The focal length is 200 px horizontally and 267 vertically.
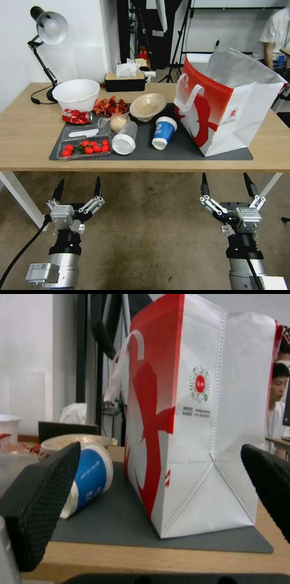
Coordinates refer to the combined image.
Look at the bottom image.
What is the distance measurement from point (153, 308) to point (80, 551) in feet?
0.965

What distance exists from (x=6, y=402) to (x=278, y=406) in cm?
203.0

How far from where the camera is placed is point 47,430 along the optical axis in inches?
29.49

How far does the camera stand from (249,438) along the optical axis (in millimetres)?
327

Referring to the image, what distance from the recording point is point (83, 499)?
341mm

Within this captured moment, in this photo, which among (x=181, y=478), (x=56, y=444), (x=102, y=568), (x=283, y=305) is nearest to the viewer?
(x=102, y=568)

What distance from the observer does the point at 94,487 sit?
0.364 m

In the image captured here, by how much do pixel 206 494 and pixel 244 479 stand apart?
0.255ft

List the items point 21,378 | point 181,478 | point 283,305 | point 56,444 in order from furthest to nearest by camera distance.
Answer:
point 283,305 → point 21,378 → point 56,444 → point 181,478

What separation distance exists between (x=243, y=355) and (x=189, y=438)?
0.442 feet

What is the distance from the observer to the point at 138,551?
26.4 centimetres

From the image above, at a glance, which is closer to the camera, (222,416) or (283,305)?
(222,416)

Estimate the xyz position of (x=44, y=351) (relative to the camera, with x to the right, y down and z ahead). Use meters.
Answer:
(-0.429, -0.281, 0.827)

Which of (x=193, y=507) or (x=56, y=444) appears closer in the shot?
(x=193, y=507)

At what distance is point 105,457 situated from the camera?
1.311ft

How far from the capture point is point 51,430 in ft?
2.460

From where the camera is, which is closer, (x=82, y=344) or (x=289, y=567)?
(x=289, y=567)

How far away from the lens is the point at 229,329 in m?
0.303

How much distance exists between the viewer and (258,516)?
36.4 cm

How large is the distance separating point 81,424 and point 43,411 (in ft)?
0.559

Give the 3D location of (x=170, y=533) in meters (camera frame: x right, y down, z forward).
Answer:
(0.038, 0.106, 0.292)

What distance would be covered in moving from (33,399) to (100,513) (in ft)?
2.083

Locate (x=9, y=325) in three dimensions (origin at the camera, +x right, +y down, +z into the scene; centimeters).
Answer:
(-57.5, -36.0, 81.5)
